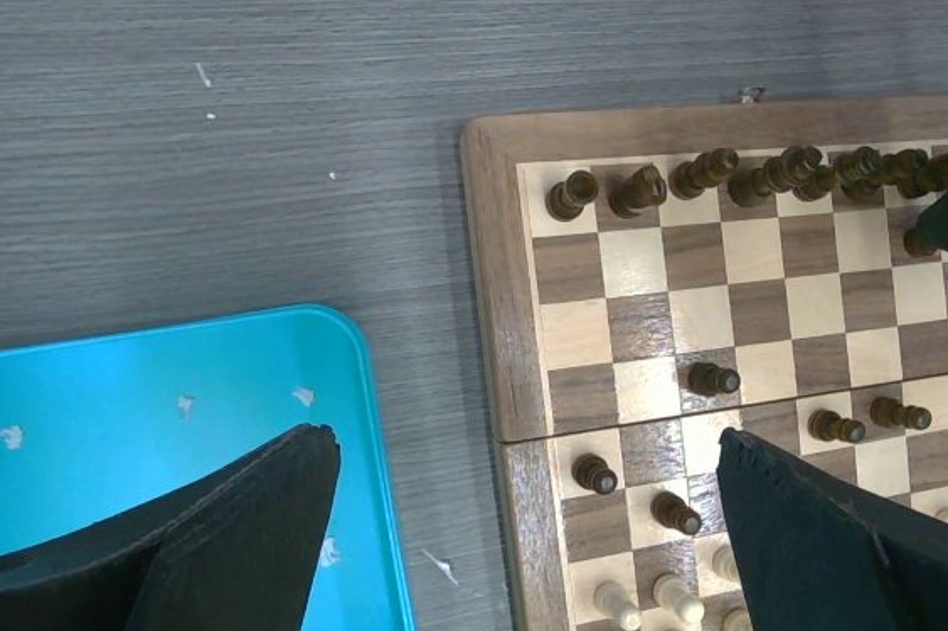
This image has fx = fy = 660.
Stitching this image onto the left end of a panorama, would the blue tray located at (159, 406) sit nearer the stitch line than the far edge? no
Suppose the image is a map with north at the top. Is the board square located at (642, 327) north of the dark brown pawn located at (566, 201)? no
